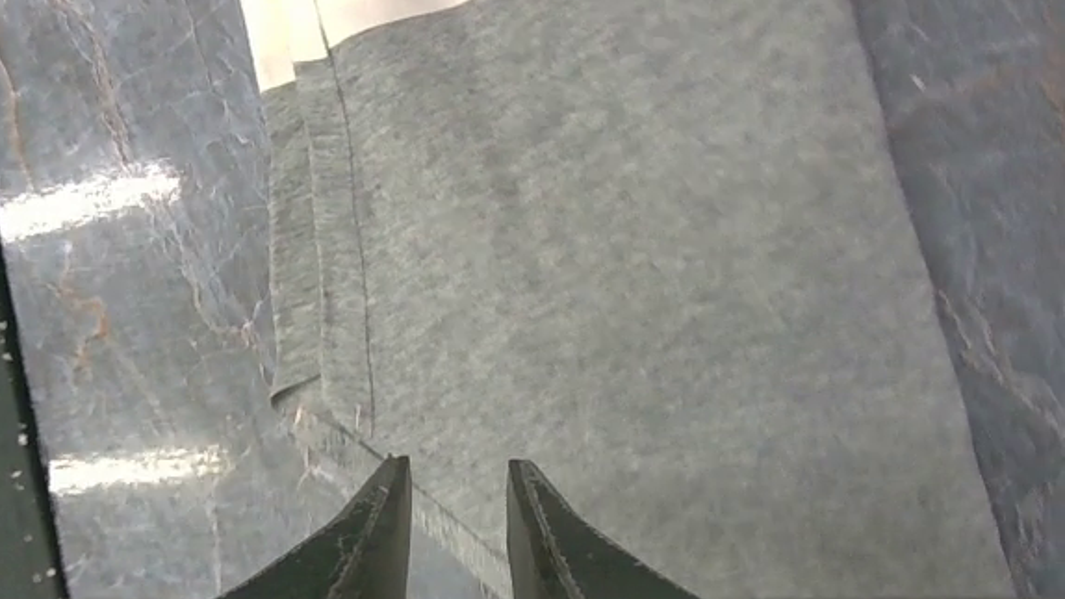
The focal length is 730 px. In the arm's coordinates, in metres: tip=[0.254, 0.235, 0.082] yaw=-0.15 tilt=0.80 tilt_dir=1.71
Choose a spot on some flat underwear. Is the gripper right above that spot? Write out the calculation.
Flat underwear: pixel (620, 267)
Spot straight below the gripper: (527, 424)
Offset right in the picture ≈ 0.027 m
Offset up in the picture ≈ 0.045 m
Picture right, in the arm's axes = (cos(yaw), sin(yaw)) = (cos(-0.15), sin(-0.15)) = (0.989, -0.149)
Picture up, in the arm's axes = (-sin(yaw), cos(yaw)) = (0.149, 0.989)
Move = offset right · picture right + offset up · picture up = 0.027 · (0.989, -0.149) + 0.045 · (0.149, 0.989) = (0.033, 0.040) m
Goal = tip + move = (0.254, 0.235) + (0.033, 0.040) = (0.287, 0.275) m
Distance to move = √(0.033² + 0.040²) = 0.052 m
Lined up (within 0.02 m)? 0.052 ≥ 0.02, so no
